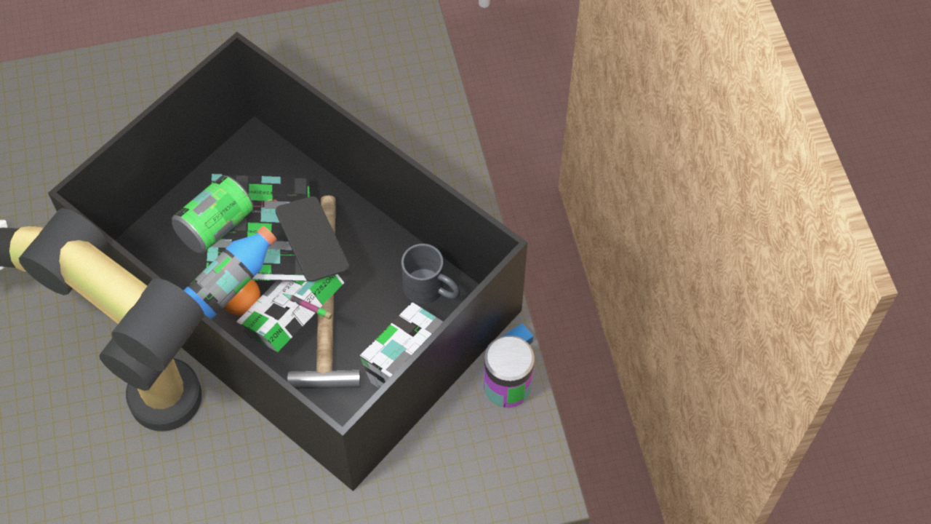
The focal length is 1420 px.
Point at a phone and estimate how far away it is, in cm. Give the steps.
Pixel: (312, 239)
Edges: (292, 247), (331, 229)
Span in pixels = √((331 - 292)² + (247 - 229)²) = 43 px
Real span ≈ 6.9 cm
Depth = focal length × real span / span in pixels = 1420 × 6.9 / 43 = 227.9 cm
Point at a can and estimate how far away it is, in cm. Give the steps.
Pixel: (212, 214)
Edges: (182, 240), (243, 187)
Span in pixels = √((243 - 182)² + (240 - 187)²) = 81 px
Real span ≈ 12.5 cm
Depth = focal length × real span / span in pixels = 1420 × 12.5 / 81 = 219.1 cm
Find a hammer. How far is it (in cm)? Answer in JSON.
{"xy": [325, 340], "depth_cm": 221.3}
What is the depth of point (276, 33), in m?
2.544
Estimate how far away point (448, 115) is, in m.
2.458
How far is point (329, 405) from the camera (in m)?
2.188
